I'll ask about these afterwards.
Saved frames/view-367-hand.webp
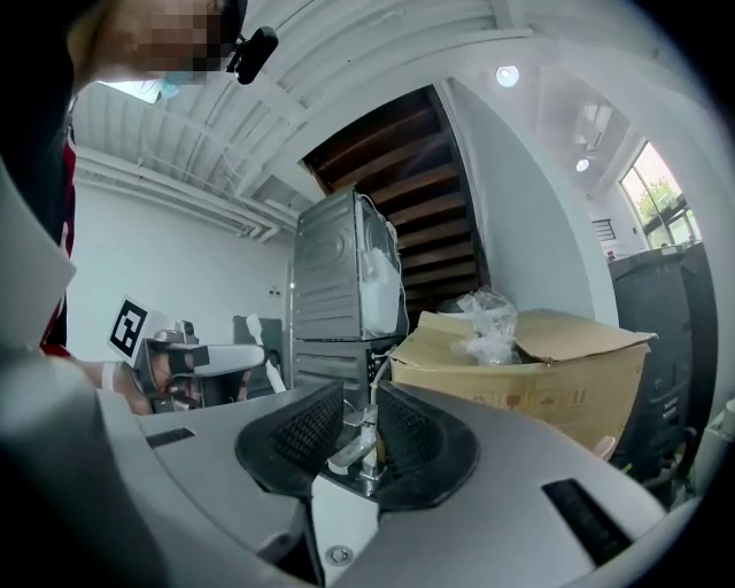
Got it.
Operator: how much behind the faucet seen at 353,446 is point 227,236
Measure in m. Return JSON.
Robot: {"result_m": 1.58}
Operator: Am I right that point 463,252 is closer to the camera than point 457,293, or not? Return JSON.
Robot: {"result": true}
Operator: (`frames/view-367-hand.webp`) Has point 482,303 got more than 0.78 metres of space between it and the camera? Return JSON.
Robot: {"result": false}
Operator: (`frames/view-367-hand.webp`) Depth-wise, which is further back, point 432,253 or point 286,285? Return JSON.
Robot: {"result": "point 286,285"}
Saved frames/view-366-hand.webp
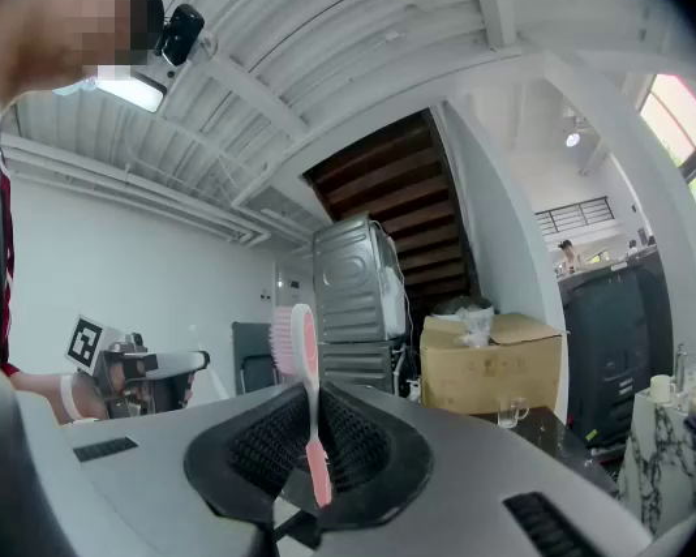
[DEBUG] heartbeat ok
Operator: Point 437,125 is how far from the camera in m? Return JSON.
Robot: {"result_m": 1.51}
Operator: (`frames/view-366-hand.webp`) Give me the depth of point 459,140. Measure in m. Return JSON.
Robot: {"result_m": 1.31}
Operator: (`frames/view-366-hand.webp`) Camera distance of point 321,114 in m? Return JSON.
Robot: {"result_m": 1.33}
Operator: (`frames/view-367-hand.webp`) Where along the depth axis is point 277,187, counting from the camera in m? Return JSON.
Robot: {"result_m": 1.76}
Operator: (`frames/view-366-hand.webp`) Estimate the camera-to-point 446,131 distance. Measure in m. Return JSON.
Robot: {"result_m": 1.54}
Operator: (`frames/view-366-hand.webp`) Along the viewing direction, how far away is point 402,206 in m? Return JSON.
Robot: {"result_m": 1.97}
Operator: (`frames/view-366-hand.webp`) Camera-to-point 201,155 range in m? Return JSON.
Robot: {"result_m": 1.40}
